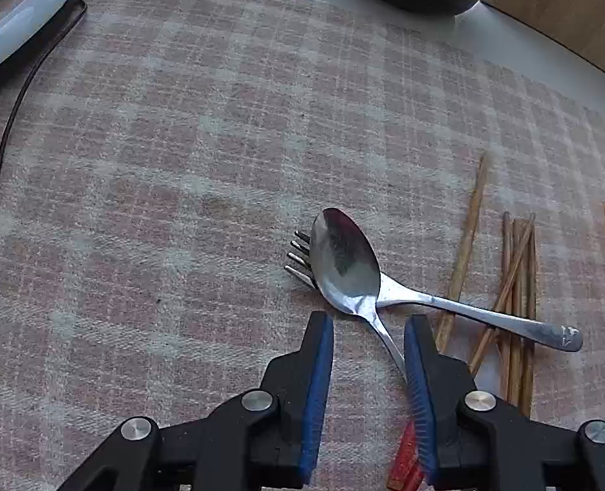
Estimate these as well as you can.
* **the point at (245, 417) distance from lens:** 7.8 cm
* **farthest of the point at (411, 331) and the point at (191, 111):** the point at (191, 111)
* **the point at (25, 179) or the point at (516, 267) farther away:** the point at (516, 267)
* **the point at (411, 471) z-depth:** 15.4 cm
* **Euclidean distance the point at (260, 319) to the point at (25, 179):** 14.4 cm
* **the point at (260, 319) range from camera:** 17.8 cm
